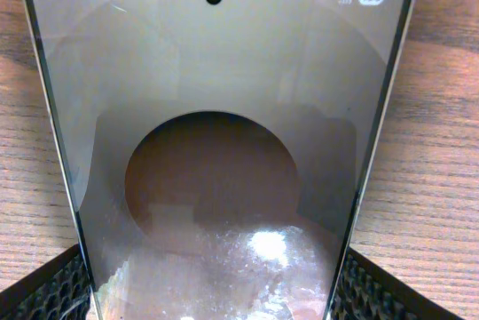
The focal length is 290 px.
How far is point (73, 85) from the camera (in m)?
0.068
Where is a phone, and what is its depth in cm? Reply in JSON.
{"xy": [218, 97], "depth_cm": 6.9}
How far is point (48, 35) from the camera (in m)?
0.065
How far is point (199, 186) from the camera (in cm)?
7.8
